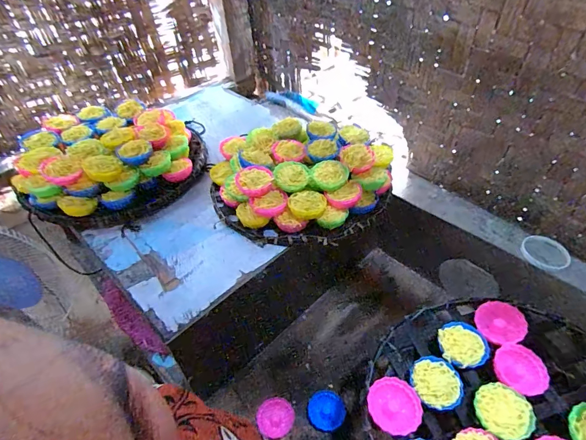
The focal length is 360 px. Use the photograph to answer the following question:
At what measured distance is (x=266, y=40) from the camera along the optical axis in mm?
1163

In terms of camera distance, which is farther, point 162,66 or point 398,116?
point 162,66

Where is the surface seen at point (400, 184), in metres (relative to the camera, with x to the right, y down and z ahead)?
(0.275, -0.091, 0.932)

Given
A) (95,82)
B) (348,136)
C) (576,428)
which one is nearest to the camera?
(576,428)

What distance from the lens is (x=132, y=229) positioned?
24.85 inches

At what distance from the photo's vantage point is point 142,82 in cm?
113.6

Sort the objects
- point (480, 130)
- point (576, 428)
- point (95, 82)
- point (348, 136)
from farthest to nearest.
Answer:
point (95, 82), point (480, 130), point (348, 136), point (576, 428)

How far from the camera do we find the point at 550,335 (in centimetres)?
50.9

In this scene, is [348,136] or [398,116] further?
[398,116]

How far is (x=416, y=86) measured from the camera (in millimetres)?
850

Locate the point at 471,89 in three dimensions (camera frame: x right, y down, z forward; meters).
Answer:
(0.364, -0.264, 0.741)

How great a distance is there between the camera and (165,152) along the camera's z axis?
0.68 meters

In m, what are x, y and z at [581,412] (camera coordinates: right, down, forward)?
(0.330, 0.220, 0.417)

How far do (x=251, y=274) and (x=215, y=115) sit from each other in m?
0.51

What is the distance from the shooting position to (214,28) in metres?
1.18

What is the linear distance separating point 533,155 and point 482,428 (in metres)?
0.53

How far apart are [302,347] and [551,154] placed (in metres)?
0.60

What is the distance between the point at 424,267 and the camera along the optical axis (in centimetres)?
80.9

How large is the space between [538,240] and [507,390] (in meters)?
0.45

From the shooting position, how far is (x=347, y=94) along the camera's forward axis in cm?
127.6

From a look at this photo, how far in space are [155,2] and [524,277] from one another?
117.8cm

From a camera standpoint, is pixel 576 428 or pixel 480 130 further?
pixel 480 130

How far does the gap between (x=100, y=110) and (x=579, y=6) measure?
0.86 metres
